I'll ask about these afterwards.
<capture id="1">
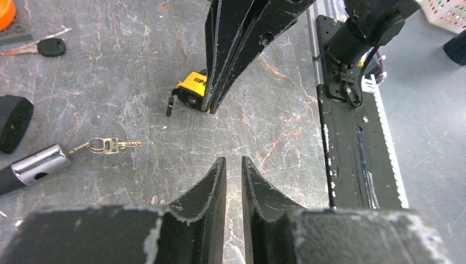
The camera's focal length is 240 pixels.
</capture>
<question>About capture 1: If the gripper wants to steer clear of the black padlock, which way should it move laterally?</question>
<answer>right</answer>
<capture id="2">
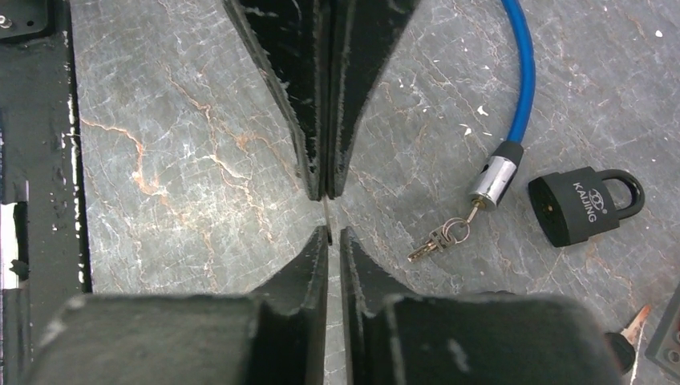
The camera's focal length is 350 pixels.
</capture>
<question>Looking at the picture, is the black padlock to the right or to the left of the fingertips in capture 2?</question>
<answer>right</answer>
